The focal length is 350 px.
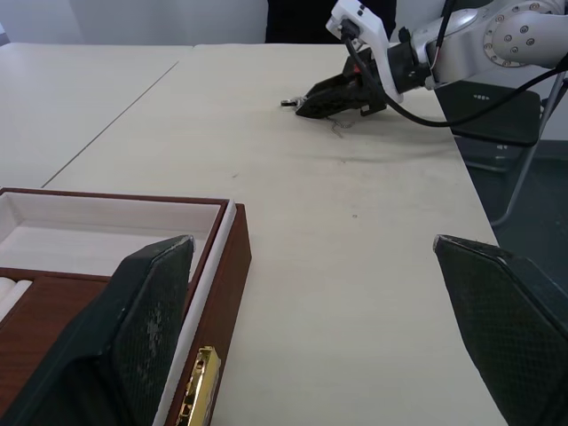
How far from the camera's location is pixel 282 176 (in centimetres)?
32.4

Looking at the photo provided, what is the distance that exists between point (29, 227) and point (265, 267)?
16.8 centimetres

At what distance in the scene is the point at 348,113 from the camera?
1.351ft

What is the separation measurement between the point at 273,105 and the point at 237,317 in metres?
0.296

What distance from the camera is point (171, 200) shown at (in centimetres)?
21.6

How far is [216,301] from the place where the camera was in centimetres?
17.2

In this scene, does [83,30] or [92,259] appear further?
[83,30]

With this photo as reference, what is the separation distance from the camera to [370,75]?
1.106ft

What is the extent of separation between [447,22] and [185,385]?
1.154ft

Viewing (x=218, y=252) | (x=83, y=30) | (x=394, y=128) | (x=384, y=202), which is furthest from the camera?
(x=83, y=30)

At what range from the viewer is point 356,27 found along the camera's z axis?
324 millimetres

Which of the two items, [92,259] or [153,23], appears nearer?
[92,259]

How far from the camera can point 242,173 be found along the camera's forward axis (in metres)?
0.329

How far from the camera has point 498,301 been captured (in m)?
0.072

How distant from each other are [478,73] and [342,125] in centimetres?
13.7

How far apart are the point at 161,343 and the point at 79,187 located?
0.300 meters

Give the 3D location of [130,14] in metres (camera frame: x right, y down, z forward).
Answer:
(-0.362, -0.456, 0.815)

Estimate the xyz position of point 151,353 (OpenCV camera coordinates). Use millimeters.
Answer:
(-27, 29, 70)

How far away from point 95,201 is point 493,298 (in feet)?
0.731

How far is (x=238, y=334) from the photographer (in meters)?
0.207

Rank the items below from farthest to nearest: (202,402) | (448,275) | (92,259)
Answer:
(92,259) > (202,402) > (448,275)

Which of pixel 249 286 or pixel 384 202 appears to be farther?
pixel 384 202

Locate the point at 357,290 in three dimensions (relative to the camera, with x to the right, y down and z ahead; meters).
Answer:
(0.046, 0.051, 0.225)
